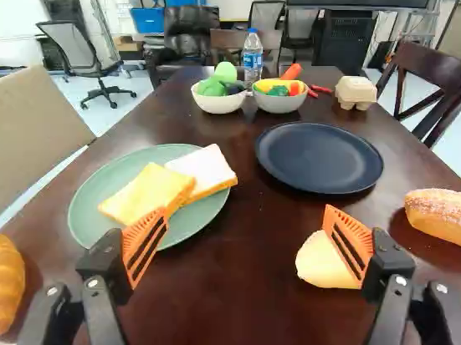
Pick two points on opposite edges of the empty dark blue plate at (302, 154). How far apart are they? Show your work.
Actual size: about 25.0 cm
Edges: (256, 142), (381, 175)
Size in pixels = sqrt((381 - 256)^2 + (175 - 142)^2) = 129 px
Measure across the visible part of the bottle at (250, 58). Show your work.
Actual size: about 6.8 cm
Edges: (241, 58), (262, 58)
Size in pixels = 262 - 241 = 21 px
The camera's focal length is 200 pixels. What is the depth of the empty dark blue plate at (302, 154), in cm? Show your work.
Depth = focal length * actual size / size in pixels = 200 * 25.0 / 129 = 38.8 cm
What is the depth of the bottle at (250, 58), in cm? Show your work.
Depth = focal length * actual size / size in pixels = 200 * 6.8 / 21 = 64.8 cm
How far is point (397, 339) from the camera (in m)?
0.08
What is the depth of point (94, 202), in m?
0.33
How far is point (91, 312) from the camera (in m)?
0.09
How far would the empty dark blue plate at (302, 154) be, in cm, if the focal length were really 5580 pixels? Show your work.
Depth = focal length * actual size / size in pixels = 5580 * 25.0 / 129 = 1081.4 cm
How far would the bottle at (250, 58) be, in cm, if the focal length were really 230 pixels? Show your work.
Depth = focal length * actual size / size in pixels = 230 * 6.8 / 21 = 74.5 cm
